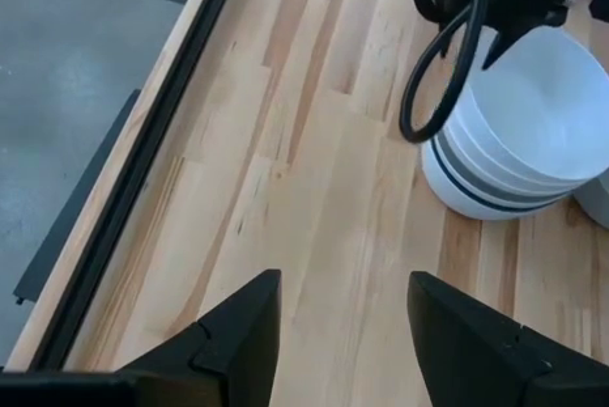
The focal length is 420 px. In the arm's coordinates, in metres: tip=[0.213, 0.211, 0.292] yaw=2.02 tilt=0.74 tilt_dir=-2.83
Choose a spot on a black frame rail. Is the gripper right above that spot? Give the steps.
Black frame rail: at (80, 292)
Where the gripper would land: (286, 363)
Offset right in the picture ≈ -0.188 m
Offset up in the picture ≈ 0.059 m
Picture right, in the arm's axes = (cos(yaw), sin(yaw)) = (cos(2.02), sin(2.02)) = (-0.434, 0.901)
Picture up, in the arm's axes = (-sin(yaw), cos(yaw)) = (-0.901, -0.434)
Move = offset right × picture right + offset up × picture up = -0.188 × (-0.434, 0.901) + 0.059 × (-0.901, -0.434) = (0.028, -0.195) m
New position = tip + move = (0.213, 0.211) + (0.028, -0.195) = (0.241, 0.016) m
Distance to move = √(0.028² + (-0.195)²) = 0.197 m
Lined up (within 0.02 m)? 0.197 ≥ 0.02, so no
